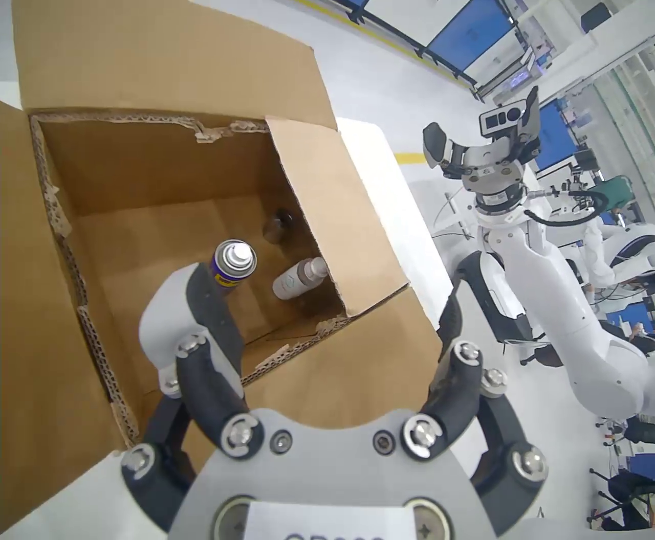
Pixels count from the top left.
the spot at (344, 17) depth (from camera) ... 87.6in
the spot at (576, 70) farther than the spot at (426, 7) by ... 42.2in
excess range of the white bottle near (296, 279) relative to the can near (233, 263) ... 2.4in
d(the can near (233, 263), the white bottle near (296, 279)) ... 3.4in
